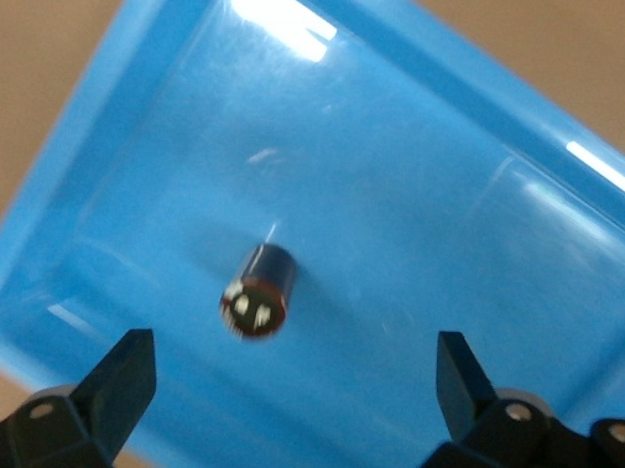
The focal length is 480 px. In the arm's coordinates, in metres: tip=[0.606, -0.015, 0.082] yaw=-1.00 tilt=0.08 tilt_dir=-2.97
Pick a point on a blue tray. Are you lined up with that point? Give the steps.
Blue tray: at (421, 185)
Spot straight below the gripper: (311, 265)
Gap right in the image ≈ 0.056 m
Gap up in the image ≈ 0.043 m
Image right, in the arm's axes = (cos(yaw), sin(yaw)) = (cos(-1.00), sin(-1.00)) = (0.540, -0.841)
Image up, in the arm's axes = (-sin(yaw), cos(yaw)) = (0.841, 0.540)
Move = gap right · image right + gap up · image up = 0.056 · (0.540, -0.841) + 0.043 · (0.841, 0.540) = (0.066, -0.024) m
Goal = tip + move = (0.606, -0.015) + (0.066, -0.024) = (0.672, -0.039) m
Length of the move = √(0.066² + (-0.024)²) = 0.070 m
Lined up (within 0.02 m)? 0.070 ≥ 0.02, so no
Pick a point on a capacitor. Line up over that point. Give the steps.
Capacitor: at (260, 289)
Spot straight below the gripper: (311, 265)
Gap right in the image ≈ -0.020 m
Gap up in the image ≈ 0.006 m (measured in the arm's xy plane; from this camera angle, the point appears below the landing spot)
Image right, in the arm's axes = (cos(yaw), sin(yaw)) = (cos(-1.00), sin(-1.00)) = (0.540, -0.841)
Image up, in the arm's axes = (-sin(yaw), cos(yaw)) = (0.841, 0.540)
Move = gap right · image right + gap up · image up = -0.020 · (0.540, -0.841) + 0.006 · (0.841, 0.540) = (-0.006, 0.020) m
Goal = tip + move = (0.606, -0.015) + (-0.006, 0.020) = (0.600, 0.005) m
Length of the move = √((-0.006)² + 0.020²) = 0.021 m
Lined up before the move (within 0.02 m)? 0.021 ≥ 0.02, so no
